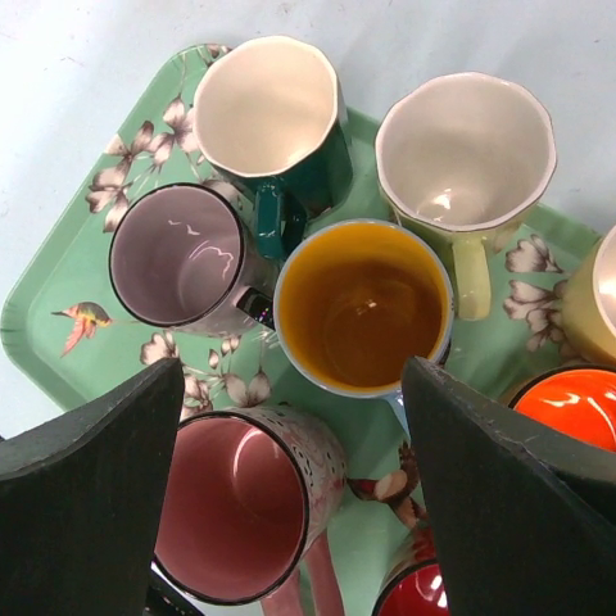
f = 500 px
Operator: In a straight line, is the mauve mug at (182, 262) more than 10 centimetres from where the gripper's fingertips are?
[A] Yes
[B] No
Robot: A
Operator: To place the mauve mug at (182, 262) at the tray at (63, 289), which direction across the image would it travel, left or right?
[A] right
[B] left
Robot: B
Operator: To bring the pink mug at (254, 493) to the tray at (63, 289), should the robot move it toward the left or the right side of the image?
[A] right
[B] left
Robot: B
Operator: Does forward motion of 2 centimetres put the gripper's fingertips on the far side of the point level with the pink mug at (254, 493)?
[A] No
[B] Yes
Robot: A
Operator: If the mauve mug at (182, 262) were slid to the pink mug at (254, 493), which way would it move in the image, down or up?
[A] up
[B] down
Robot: B
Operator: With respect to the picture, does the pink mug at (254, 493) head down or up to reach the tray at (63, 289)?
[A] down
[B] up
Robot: B
